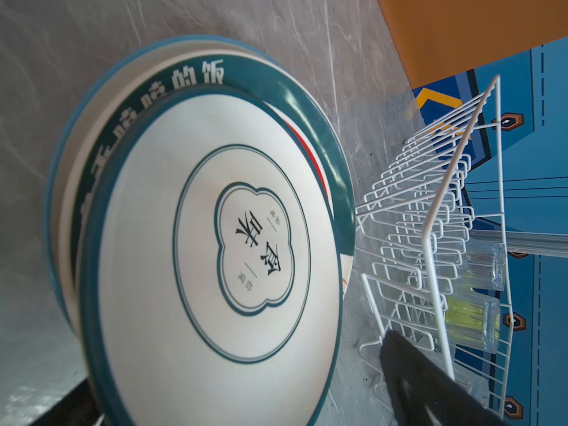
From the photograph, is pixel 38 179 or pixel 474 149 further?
pixel 474 149

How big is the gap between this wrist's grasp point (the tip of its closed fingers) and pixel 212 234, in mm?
55

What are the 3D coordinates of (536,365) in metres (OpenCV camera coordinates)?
(0.627, 0.355, 0.648)

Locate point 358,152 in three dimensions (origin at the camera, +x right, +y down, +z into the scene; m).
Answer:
(0.096, -0.074, 0.317)

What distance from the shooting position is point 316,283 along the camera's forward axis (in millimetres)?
191

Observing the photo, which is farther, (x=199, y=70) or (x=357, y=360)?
(x=357, y=360)

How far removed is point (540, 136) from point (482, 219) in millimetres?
346

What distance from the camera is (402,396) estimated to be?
8.7 centimetres

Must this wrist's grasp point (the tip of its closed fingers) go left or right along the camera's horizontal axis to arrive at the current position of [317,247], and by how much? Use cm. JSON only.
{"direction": "right", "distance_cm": 3.3}

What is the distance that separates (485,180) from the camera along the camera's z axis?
0.632m

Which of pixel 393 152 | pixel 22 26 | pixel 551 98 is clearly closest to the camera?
pixel 22 26

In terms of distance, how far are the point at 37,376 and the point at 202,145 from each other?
13.4cm

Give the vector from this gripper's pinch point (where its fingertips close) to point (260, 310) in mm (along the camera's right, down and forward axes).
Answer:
(-7, 5, 47)

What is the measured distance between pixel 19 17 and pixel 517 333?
1.030 metres

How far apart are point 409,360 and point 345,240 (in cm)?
14.0

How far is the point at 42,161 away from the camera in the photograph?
4.29 inches

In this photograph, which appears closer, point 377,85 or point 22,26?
point 22,26

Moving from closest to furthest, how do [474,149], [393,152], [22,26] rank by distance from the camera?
[22,26], [393,152], [474,149]

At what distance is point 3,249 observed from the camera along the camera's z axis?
0.101m

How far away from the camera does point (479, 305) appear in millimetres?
343

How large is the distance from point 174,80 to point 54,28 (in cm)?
6.9

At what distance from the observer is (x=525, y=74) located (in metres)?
0.406

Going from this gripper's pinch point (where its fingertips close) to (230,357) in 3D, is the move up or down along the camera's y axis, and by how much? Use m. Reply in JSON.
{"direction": "down", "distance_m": 0.018}

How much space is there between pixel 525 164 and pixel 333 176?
1.945 feet

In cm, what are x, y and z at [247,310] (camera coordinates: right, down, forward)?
(-2.1, 5.1, 13.4)

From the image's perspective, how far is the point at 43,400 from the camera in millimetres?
112

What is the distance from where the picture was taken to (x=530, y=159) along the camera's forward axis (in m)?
0.537
